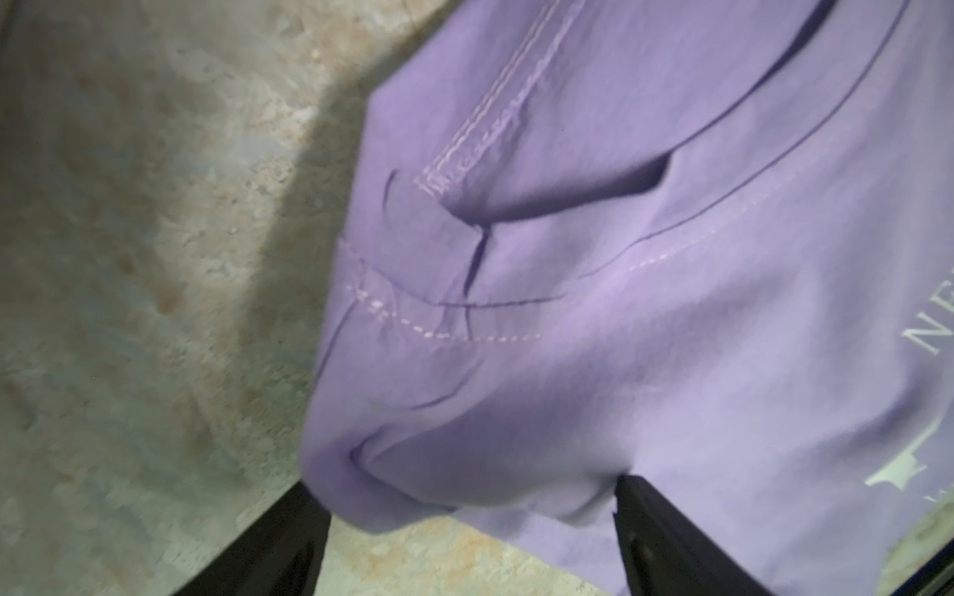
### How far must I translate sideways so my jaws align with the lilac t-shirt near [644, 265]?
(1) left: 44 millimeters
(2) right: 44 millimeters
2

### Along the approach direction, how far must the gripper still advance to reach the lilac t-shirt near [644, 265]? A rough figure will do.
18 millimeters

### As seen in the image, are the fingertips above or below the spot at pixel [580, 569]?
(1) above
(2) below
1

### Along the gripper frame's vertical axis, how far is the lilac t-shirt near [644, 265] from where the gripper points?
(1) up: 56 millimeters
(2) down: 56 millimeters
1

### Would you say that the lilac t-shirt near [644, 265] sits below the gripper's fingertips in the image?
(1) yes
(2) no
2

